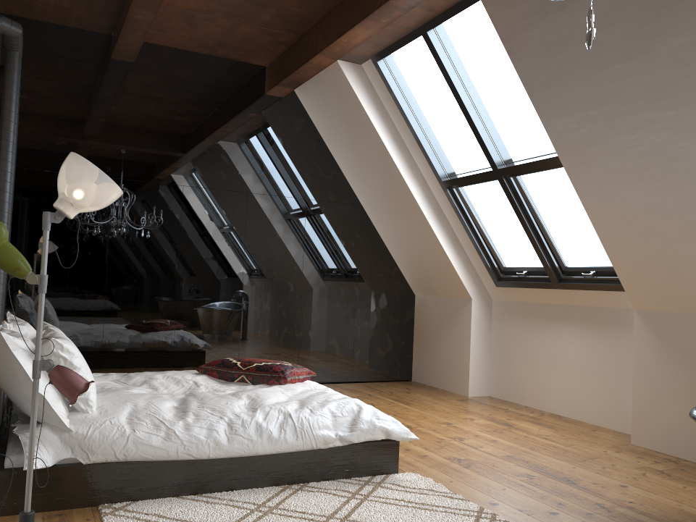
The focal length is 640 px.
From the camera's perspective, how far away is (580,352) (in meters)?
5.61

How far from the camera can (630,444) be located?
15.6 ft

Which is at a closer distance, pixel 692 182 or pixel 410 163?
pixel 692 182

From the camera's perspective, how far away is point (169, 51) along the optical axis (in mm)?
6363

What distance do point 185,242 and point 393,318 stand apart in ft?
8.33

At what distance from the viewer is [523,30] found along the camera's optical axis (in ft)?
13.4

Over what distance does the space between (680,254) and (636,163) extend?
2.25 feet

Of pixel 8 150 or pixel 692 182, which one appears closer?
pixel 692 182

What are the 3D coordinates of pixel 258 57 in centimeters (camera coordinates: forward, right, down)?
(654, -91, -208)

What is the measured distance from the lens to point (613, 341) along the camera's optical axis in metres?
5.30

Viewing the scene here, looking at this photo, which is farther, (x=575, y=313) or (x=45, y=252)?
(x=575, y=313)

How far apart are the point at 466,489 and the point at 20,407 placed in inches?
91.5

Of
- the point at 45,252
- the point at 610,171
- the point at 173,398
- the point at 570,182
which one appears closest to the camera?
the point at 45,252

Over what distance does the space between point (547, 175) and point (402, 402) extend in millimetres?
2483

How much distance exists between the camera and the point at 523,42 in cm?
416

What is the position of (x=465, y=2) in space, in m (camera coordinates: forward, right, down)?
(4.60, 0.85, -1.86)

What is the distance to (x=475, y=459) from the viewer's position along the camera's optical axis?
4.16 m

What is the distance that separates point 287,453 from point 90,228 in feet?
11.7

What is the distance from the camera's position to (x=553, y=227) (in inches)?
214

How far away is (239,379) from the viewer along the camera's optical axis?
14.5 ft

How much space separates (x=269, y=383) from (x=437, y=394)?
276cm

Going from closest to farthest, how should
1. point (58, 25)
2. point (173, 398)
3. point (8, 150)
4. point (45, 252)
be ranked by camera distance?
point (45, 252) → point (173, 398) → point (8, 150) → point (58, 25)

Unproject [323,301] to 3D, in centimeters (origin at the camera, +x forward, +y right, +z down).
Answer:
(706, -27, 45)
